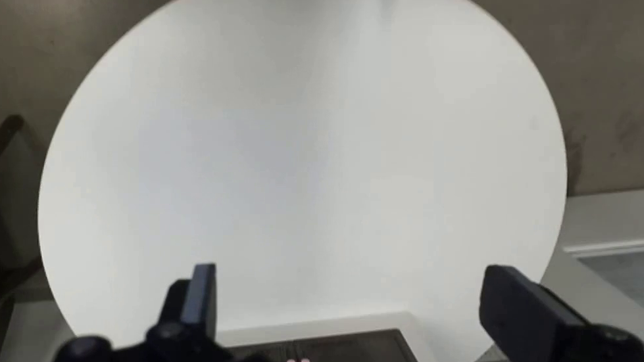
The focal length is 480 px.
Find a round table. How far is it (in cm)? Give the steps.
Position in the image: (306, 158)
Edges: (52, 140), (565, 205)
Span in the image = sqrt((565 - 52)^2 + (205 - 140)^2) = 517 px
Actual span: about 86.8 cm
Distance from the camera = focal length * actual span / span in the image = 480 * 86.8 / 517 = 80.6 cm
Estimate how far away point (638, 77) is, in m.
1.509
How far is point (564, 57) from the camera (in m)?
1.461
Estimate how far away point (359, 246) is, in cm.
87.2
